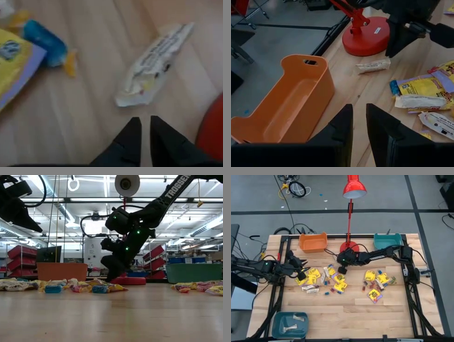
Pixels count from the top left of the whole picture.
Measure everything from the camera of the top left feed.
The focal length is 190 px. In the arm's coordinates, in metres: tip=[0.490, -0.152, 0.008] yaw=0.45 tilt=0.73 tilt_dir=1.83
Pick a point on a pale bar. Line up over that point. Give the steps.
Pale bar: pixel (154, 62)
Spot straight below the gripper: (135, 127)
Gap right in the image ≈ 0.012 m
Gap up in the image ≈ 0.044 m
Image right, in the arm's axes = (cos(yaw), sin(yaw)) = (cos(0.45), sin(0.45)) = (0.900, 0.435)
Image up, in the arm's axes = (-sin(yaw), cos(yaw)) = (-0.435, 0.900)
Move = gap right * image right + gap up * image up = 0.012 * (0.900, 0.435) + 0.044 * (-0.435, 0.900) = (-0.008, 0.045) m
New position = tip + move = (0.490, -0.152) + (-0.008, 0.045) = (0.482, -0.107) m
Length of the move = sqrt((-0.008)^2 + 0.045^2) = 0.046 m
Already lined up (within 0.02 m)? 0.046 >= 0.02, so no
